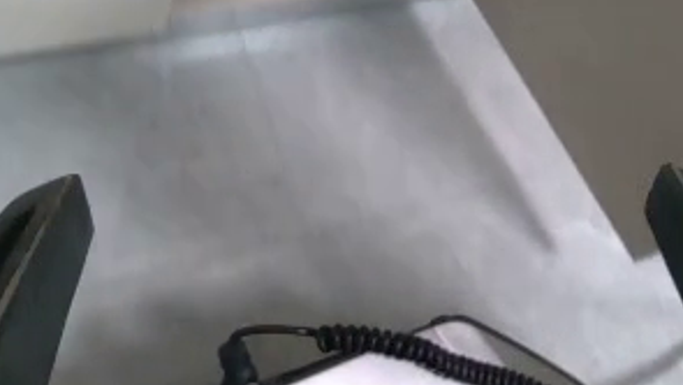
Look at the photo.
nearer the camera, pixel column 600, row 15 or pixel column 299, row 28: Pixel column 600, row 15.
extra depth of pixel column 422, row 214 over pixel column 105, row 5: 15 cm.
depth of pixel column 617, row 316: 102 cm.
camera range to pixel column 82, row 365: 75 cm.
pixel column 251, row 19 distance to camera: 93 cm.
